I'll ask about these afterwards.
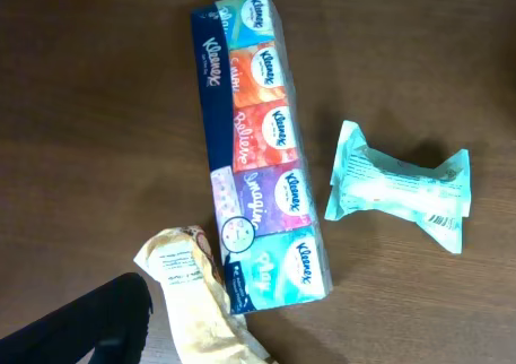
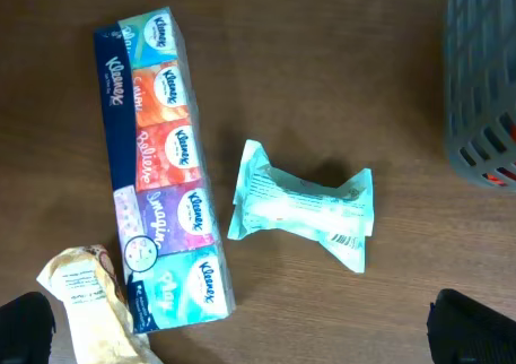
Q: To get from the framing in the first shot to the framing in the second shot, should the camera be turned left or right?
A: right
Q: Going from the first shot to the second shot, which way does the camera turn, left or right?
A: right
